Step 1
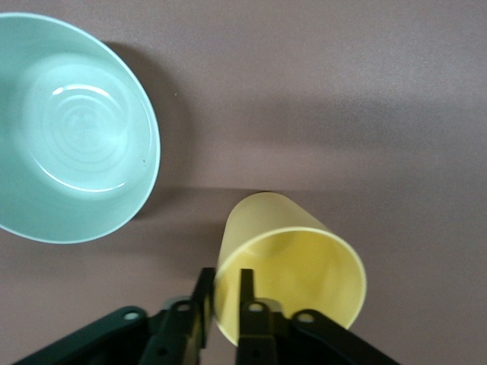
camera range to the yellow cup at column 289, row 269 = 210 mm
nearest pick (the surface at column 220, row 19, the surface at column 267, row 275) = The surface at column 220, row 19
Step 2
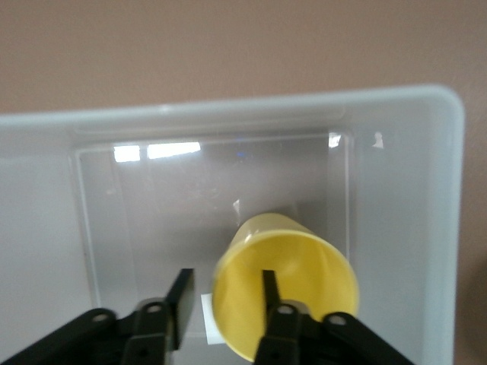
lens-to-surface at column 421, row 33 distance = 216 mm
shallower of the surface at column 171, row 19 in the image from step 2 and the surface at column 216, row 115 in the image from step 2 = The surface at column 216, row 115 in the image from step 2
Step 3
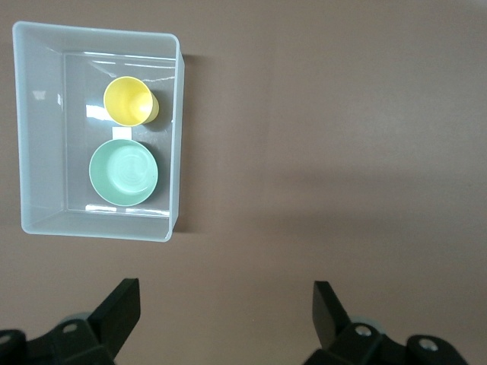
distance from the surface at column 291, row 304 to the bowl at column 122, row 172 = 431 mm
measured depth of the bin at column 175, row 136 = 481 mm
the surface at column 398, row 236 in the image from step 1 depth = 231 mm
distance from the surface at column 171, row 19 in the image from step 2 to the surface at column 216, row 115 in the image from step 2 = 117 mm
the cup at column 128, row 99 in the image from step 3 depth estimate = 533 mm
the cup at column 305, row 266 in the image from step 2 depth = 225 mm
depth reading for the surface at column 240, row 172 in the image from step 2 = 232 mm
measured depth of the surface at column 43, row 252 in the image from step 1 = 223 mm
